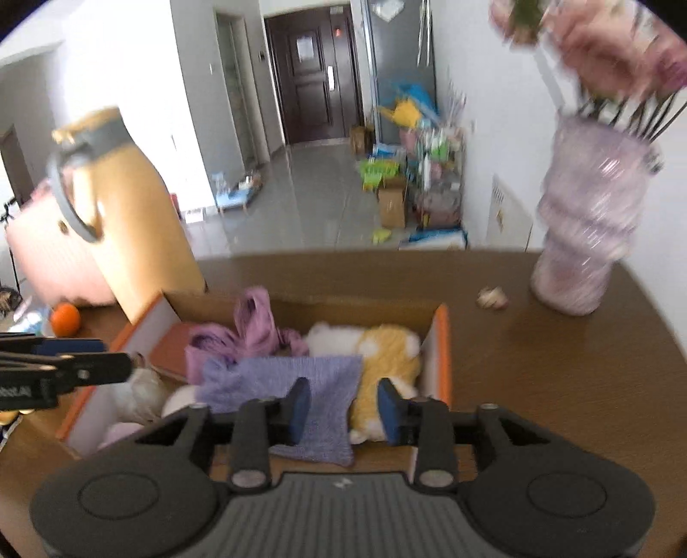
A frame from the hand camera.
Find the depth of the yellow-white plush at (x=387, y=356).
Looks like 10.0 inches.
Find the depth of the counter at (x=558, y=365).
Looks like 11.3 inches.
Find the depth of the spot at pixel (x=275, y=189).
Looks like 117.2 inches.
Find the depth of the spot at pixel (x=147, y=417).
Looks like 10.0 inches.
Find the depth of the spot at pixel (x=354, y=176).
Looks like 115.7 inches.
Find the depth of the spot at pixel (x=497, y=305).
Looks like 14.2 inches.
